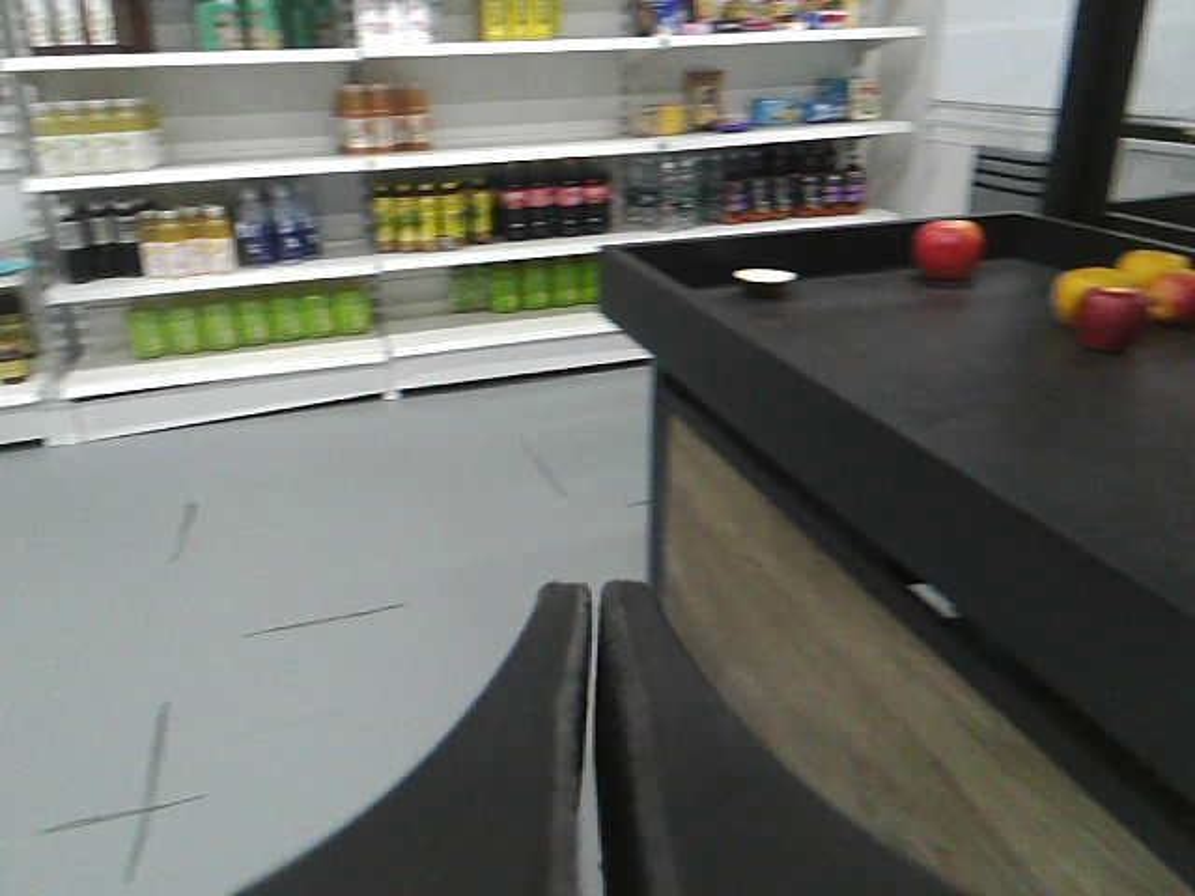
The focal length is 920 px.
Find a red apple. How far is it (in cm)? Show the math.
Position in the image: (953, 243)
Edges: (912, 249), (984, 249)
Apparent size = 984 - 912 = 72 px
Real size: about 10.2 cm
Distance = focal length * real size / apparent size = 920 * 10.2 / 72 = 130.3 cm
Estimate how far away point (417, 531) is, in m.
2.149
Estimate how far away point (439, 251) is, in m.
2.964
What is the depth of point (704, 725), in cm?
8.3
